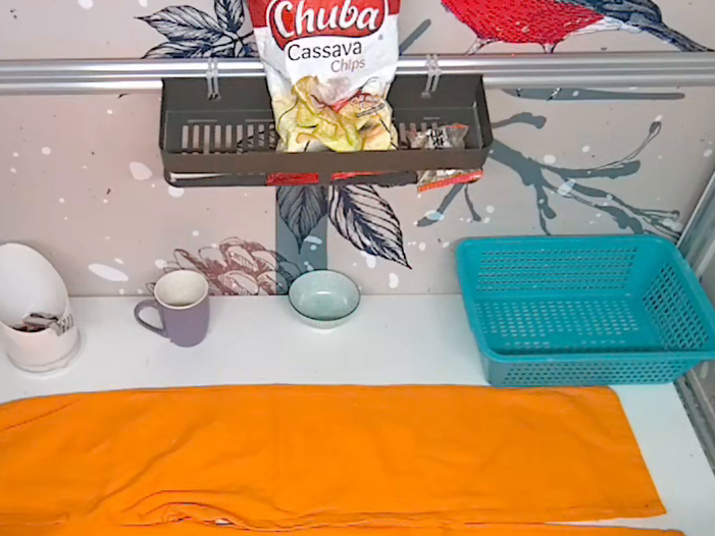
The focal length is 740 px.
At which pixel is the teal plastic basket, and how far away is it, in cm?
(572, 309), 123.6 cm
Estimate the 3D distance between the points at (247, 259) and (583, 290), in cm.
56.5
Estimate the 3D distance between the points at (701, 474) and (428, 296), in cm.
48.7
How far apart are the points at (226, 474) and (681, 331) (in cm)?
72.2
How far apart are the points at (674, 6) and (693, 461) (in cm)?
60.1
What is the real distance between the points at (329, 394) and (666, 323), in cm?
54.0
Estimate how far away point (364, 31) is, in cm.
82.7
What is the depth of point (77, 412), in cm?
109.4
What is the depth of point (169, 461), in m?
1.034
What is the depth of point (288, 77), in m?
0.851
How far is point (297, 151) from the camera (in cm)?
88.0
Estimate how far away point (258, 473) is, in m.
1.032
